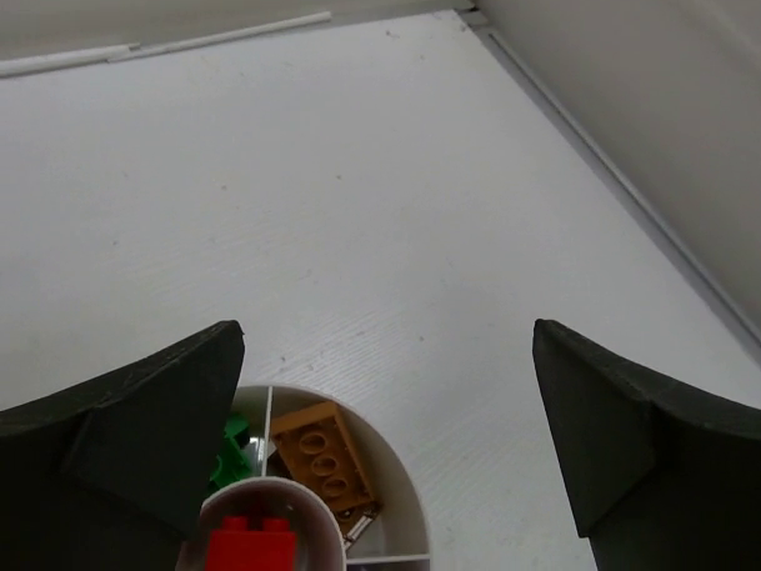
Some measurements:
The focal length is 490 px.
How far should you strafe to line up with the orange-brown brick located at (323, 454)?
left: 32 millimeters

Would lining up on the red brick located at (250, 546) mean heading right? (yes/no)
no

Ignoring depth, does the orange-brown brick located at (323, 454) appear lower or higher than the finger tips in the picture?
lower

